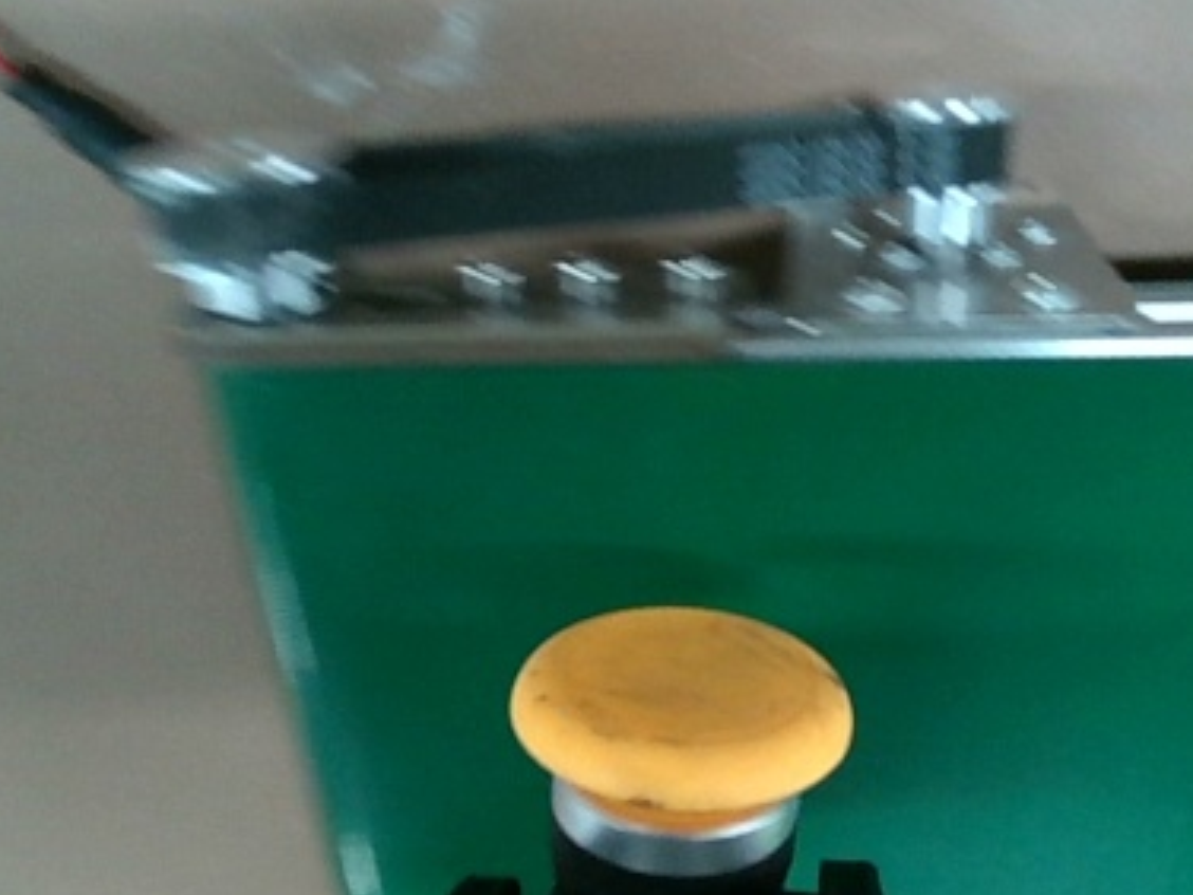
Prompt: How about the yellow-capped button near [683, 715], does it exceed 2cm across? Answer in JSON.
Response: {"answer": true}

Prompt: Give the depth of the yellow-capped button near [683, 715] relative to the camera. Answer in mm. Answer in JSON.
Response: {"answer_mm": 146}

